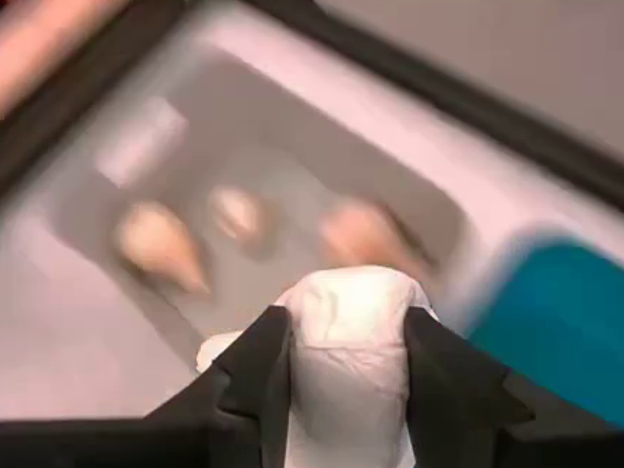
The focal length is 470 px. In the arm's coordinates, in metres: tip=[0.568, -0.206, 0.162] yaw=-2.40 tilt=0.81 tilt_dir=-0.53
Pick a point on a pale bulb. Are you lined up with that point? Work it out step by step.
Pale bulb: pixel (347, 341)
Going straight down, the gripper lands at: (350, 324)
Offset right in the image ~ 0.002 m
Offset up in the image ~ -0.008 m
Image right, in the arm's axes = (cos(yaw), sin(yaw)) = (cos(-2.40), sin(-2.40)) = (-0.737, -0.675)
Image up, in the arm's axes = (-sin(yaw), cos(yaw)) = (0.675, -0.737)
Move = offset right * image right + offset up * image up = 0.002 * (-0.737, -0.675) + (-0.008) * (0.675, -0.737) = (-0.007, 0.005) m
Target = tip + move = (0.568, -0.206) + (-0.007, 0.005) = (0.561, -0.201) m
Length of the move = sqrt((-0.007)**2 + 0.005**2) = 0.009 m
Lined up (within 0.02 m)? 0.009 < 0.02, so yes
